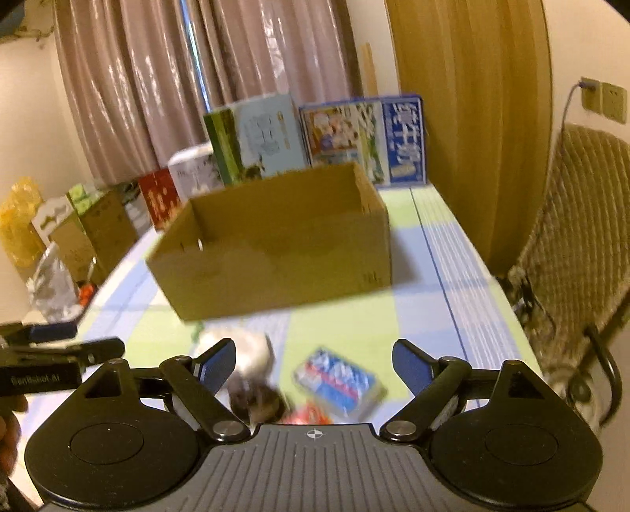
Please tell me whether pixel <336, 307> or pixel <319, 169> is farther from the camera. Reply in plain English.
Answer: Of pixel <336, 307> and pixel <319, 169>, the camera is farther from pixel <319, 169>.
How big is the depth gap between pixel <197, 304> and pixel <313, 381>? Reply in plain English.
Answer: Pixel <197, 304> is more remote from the camera than pixel <313, 381> by 12.6 centimeters.
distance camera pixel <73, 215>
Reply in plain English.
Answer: Pixel <73, 215> has a depth from the camera of 116.3 centimeters.
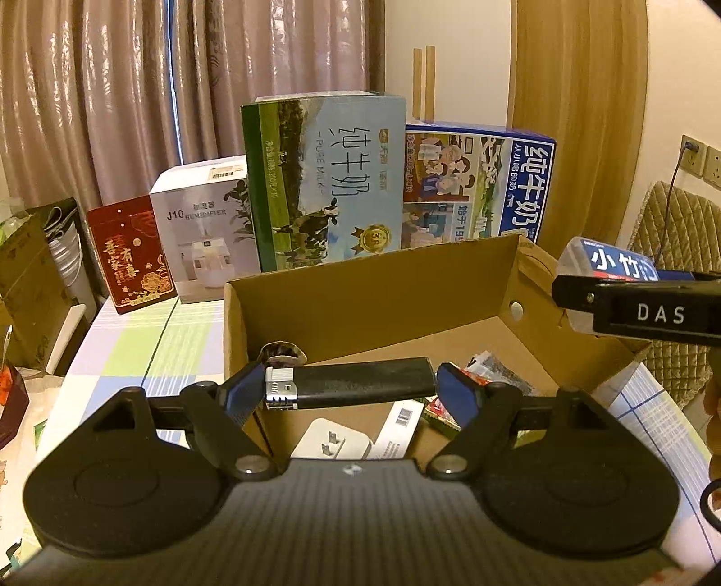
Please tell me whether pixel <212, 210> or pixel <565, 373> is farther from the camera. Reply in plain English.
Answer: Of pixel <212, 210> and pixel <565, 373>, the camera is farther from pixel <212, 210>.
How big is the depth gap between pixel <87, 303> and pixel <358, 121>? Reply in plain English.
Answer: Pixel <87, 303> is more remote from the camera than pixel <358, 121> by 79.5 centimeters.
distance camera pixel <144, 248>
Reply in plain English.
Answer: Pixel <144, 248> has a depth from the camera of 41.6 centimeters.
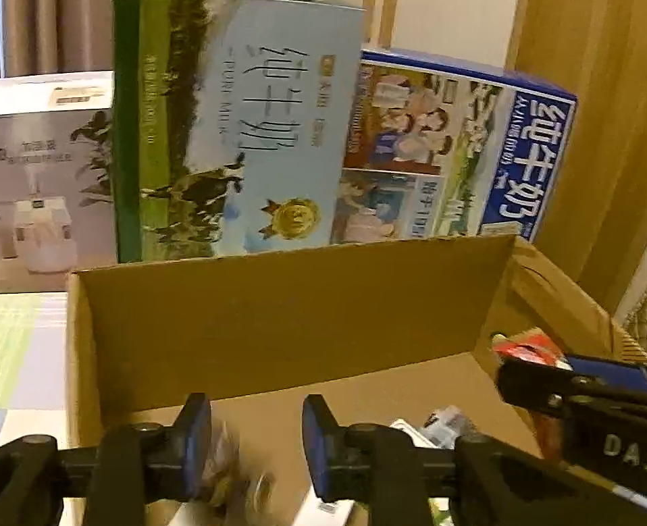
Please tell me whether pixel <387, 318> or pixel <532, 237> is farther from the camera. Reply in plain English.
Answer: Of pixel <387, 318> and pixel <532, 237>, the camera is farther from pixel <532, 237>.
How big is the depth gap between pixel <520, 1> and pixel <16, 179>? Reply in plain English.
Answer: Pixel <520, 1> is more remote from the camera than pixel <16, 179> by 18.2 centimeters.
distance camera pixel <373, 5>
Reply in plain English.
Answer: Pixel <373, 5> has a depth from the camera of 88.5 centimeters.
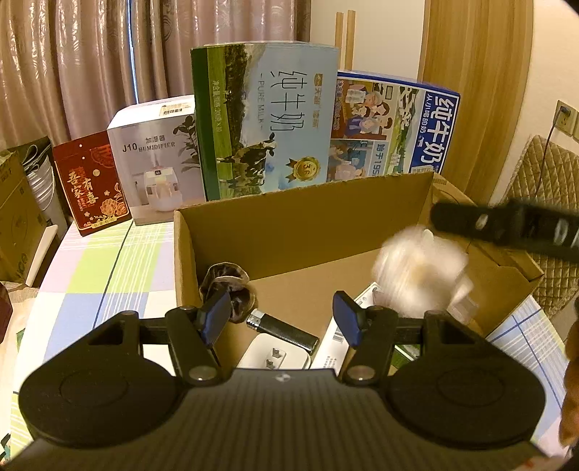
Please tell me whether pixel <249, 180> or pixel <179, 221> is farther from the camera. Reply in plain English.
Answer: Of pixel <249, 180> and pixel <179, 221>, the camera is farther from pixel <249, 180>.
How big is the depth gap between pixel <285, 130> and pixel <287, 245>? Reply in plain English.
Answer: Pixel <285, 130> is more remote from the camera than pixel <287, 245> by 5.8 centimeters.
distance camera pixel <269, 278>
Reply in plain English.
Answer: Pixel <269, 278> has a depth from the camera of 34.8 centimeters.
